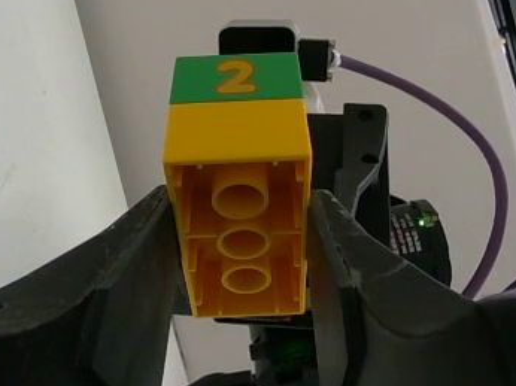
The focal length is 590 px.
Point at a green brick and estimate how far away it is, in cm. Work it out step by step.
Pixel: (216, 78)
Opposite edges: (174, 80), (299, 75)
Span in pixels = √((299 - 174)² + (80 - 75)²) = 125 px
True span ≈ 3.0 cm
Depth = focal length × true span / span in pixels = 590 × 3.0 / 125 = 14.2 cm
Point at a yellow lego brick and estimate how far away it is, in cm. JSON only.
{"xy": [236, 160], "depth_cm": 12.2}
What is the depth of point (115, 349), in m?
0.084
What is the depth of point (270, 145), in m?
0.124
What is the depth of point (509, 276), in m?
0.816
